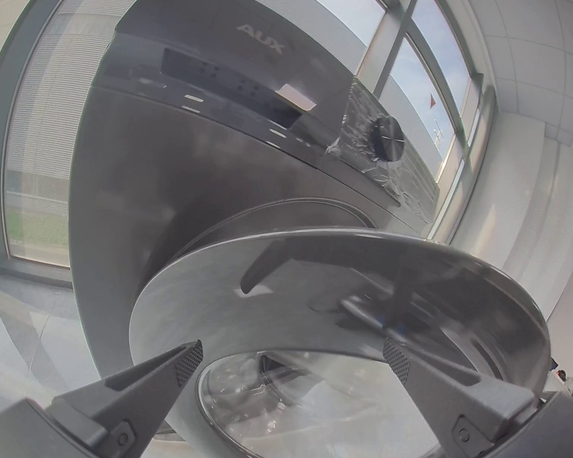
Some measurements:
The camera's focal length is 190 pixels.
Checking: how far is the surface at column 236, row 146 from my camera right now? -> 14.9 centimetres
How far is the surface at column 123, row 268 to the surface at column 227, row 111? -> 16.0 centimetres
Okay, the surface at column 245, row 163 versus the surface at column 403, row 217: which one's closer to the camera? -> The surface at column 245, row 163
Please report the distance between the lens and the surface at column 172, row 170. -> 13.4 centimetres
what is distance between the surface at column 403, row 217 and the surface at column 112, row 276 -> 40.7 centimetres
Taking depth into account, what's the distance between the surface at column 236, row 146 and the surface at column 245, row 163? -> 1.6 centimetres
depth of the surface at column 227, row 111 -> 13.4 centimetres
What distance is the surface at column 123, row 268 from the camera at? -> 14.0 centimetres
